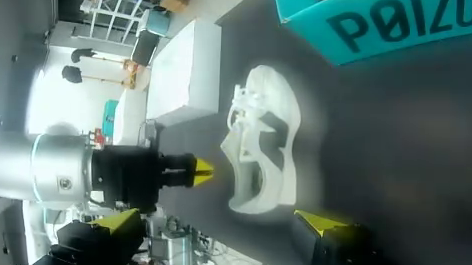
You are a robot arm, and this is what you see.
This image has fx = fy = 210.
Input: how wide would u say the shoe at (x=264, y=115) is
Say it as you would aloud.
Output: five inches
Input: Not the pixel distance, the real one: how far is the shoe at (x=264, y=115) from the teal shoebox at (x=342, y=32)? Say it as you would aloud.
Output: eight inches
